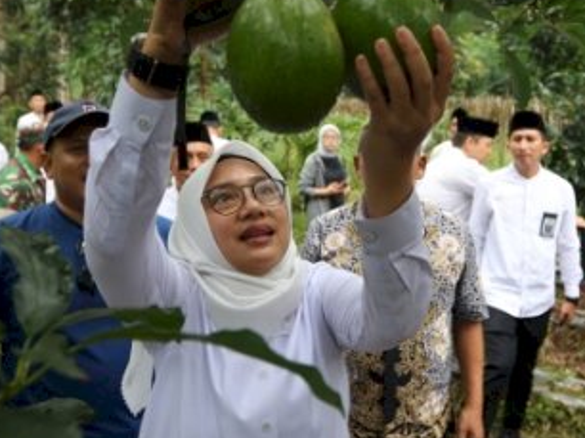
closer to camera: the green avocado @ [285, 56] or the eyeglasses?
the green avocado
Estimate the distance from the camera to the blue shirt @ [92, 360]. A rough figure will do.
1.9 m
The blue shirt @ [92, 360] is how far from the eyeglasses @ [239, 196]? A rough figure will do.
0.5 m
